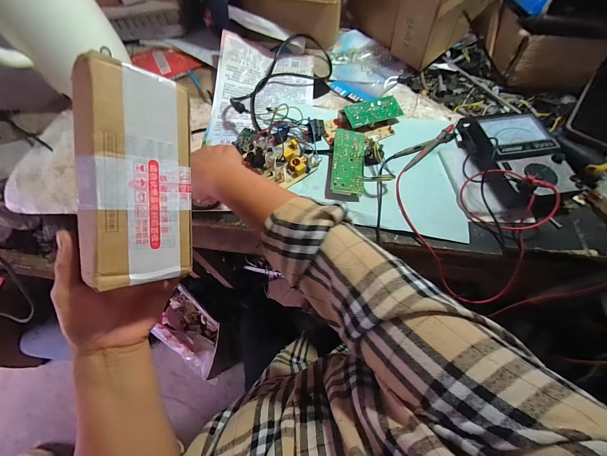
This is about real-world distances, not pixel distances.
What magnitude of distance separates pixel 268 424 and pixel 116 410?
15.0cm

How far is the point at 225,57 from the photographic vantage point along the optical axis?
53.8cm

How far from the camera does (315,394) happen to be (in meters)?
0.282

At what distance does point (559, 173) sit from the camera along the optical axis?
38.1 cm

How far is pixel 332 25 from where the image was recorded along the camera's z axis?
1.802ft

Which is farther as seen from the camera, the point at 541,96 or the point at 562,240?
the point at 541,96

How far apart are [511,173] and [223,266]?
88.6 centimetres

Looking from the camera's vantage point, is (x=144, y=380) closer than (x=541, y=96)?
Yes

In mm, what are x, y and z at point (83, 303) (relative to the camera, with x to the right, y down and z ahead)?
(-200, 69, 232)

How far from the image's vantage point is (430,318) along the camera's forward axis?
0.194 m

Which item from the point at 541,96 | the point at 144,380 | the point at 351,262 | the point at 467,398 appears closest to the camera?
the point at 467,398

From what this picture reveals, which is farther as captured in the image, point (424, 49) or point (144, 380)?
point (424, 49)

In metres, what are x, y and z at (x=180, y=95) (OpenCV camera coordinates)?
(-0.116, -0.125, 0.239)

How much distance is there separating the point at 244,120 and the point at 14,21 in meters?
0.382

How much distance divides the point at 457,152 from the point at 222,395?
112.0 cm

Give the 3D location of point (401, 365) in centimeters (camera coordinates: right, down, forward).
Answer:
(7.2, 10.1, 18.8)

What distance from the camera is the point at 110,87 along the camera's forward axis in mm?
202

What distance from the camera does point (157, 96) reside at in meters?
0.226

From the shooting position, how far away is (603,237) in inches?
16.50

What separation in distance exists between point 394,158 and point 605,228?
34.1 centimetres

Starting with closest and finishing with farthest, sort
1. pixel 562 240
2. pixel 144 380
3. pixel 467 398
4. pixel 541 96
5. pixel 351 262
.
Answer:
pixel 467 398 < pixel 351 262 < pixel 144 380 < pixel 562 240 < pixel 541 96

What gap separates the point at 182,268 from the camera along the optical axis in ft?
0.817

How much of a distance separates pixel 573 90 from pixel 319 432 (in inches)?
26.44
